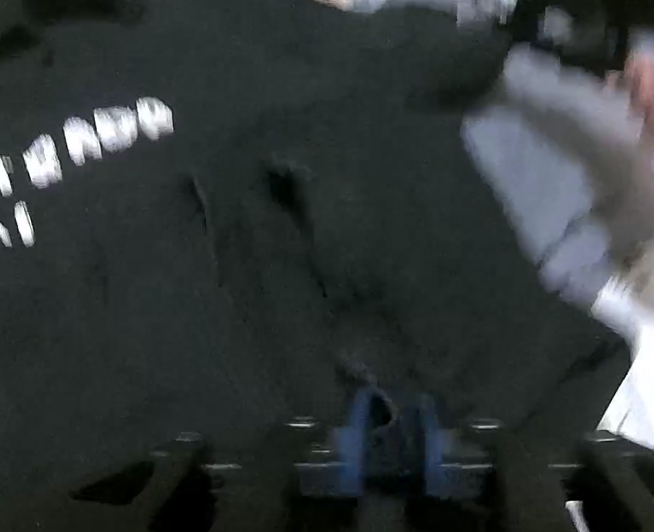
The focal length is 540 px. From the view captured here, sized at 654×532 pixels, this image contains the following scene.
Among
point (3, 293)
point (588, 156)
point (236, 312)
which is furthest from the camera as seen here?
point (588, 156)

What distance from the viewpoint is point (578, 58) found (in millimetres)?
313

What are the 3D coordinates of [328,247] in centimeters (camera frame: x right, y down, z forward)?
(0.0, -0.8, 21.6)

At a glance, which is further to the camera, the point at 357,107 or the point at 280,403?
the point at 357,107

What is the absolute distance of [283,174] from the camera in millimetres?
232

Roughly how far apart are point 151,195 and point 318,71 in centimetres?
12.6

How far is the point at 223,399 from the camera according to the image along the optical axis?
0.178 m

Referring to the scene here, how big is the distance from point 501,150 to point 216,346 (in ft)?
0.732

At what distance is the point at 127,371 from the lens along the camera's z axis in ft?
0.558

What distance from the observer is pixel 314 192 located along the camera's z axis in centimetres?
22.4

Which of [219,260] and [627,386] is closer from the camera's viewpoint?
[219,260]

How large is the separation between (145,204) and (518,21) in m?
0.248

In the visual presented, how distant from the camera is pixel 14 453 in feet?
0.458

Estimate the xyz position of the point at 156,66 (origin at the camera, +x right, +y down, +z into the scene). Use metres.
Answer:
(-0.090, -0.101, 0.255)

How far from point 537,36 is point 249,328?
0.861 ft

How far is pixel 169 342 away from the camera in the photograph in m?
0.181

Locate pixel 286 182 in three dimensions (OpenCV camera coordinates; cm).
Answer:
(-1.8, -3.6, 23.2)

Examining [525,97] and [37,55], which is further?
[525,97]

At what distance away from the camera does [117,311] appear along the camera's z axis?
0.179 m

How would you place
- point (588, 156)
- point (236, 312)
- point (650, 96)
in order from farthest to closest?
point (588, 156), point (650, 96), point (236, 312)

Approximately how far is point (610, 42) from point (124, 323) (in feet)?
1.003

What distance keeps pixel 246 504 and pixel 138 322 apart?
0.395 feet

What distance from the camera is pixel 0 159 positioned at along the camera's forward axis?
0.191 meters
